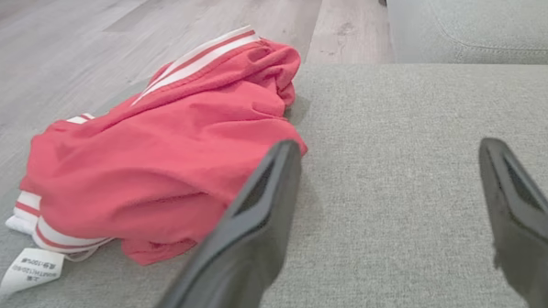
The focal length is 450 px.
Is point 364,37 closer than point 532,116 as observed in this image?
No

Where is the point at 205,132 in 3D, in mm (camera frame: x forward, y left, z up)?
(287, 40, 14)

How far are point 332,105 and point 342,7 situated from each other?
1.55 m

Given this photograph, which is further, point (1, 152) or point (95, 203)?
point (1, 152)

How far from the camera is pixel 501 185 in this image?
8.5 cm

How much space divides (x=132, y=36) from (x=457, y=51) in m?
1.34

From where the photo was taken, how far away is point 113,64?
1.50m

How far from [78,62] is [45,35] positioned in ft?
1.09

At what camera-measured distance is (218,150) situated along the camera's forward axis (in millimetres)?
260

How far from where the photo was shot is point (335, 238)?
260 mm

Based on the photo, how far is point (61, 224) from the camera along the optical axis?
0.26 meters

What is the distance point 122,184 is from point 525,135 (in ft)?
0.89

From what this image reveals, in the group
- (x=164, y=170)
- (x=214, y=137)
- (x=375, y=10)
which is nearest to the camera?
(x=164, y=170)

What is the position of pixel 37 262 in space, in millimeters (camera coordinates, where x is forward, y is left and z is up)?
(272, 120, -56)

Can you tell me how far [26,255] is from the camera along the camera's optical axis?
274 millimetres

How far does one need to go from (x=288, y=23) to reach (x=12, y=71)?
868 millimetres

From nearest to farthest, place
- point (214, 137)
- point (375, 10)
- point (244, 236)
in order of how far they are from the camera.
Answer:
1. point (244, 236)
2. point (214, 137)
3. point (375, 10)

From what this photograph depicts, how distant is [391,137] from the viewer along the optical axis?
33.2 centimetres

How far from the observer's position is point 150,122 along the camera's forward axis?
0.29m

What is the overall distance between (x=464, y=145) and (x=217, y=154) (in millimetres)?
177

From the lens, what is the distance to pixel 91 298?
0.859 feet

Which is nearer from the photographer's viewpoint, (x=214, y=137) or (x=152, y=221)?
(x=152, y=221)

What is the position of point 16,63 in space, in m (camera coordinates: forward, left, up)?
(1.566, 0.775, 0.283)
